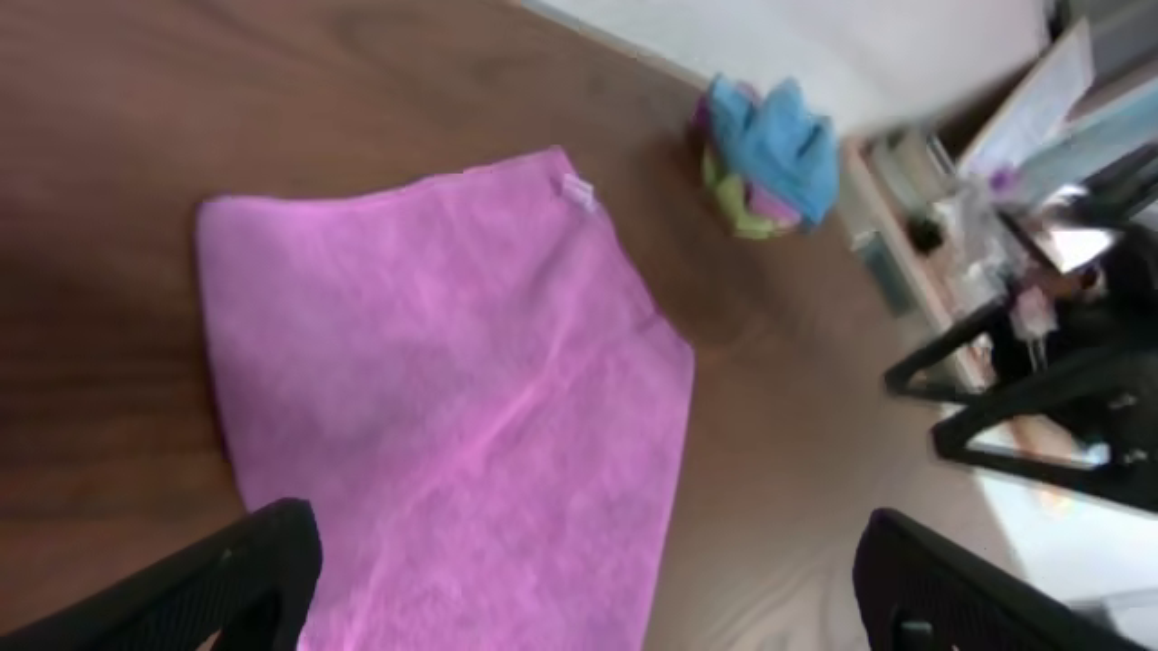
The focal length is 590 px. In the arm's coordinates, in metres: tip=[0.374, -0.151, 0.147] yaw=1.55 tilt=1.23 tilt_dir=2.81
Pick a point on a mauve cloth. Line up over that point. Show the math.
Mauve cloth: at (453, 358)
Where the gripper would land: (257, 647)
Gap right in the image ≈ 0.044 m
Gap up in the image ≈ 0.127 m
Image right, in the arm's axes = (cos(yaw), sin(yaw)) = (cos(1.55), sin(1.55)) = (0.021, 1.000)
Image up, in the arm's axes = (-sin(yaw), cos(yaw)) = (-1.000, 0.021)
Move = gap right * image right + gap up * image up = 0.044 * (0.021, 1.000) + 0.127 * (-1.000, 0.021) = (-0.126, 0.047) m
New position = tip + move = (0.374, -0.151) + (-0.126, 0.047) = (0.248, -0.104) m
Length of the move = sqrt((-0.126)^2 + 0.047^2) = 0.134 m
Lined up already (within 0.02 m)? 0.134 >= 0.02, so no
